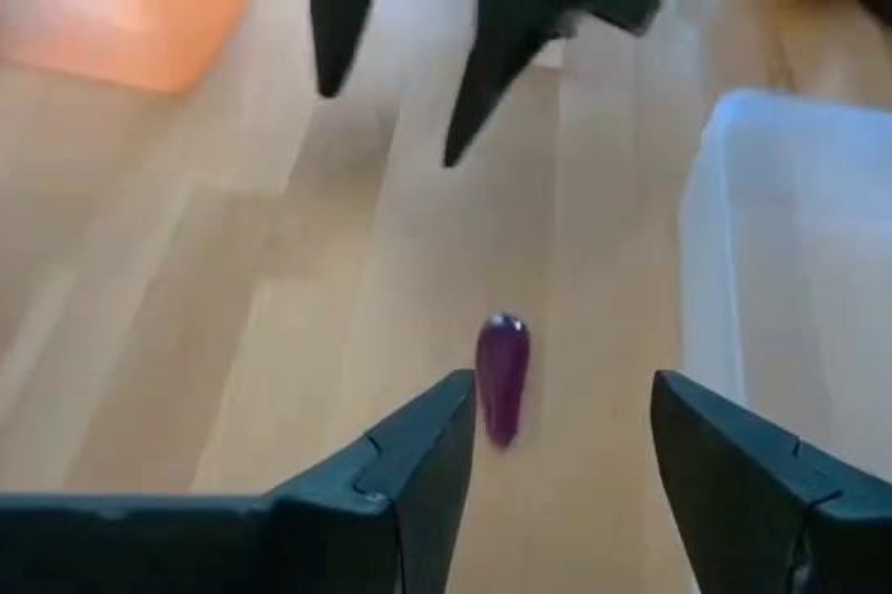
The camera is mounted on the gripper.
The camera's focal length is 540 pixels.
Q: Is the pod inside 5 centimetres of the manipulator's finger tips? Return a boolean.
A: false
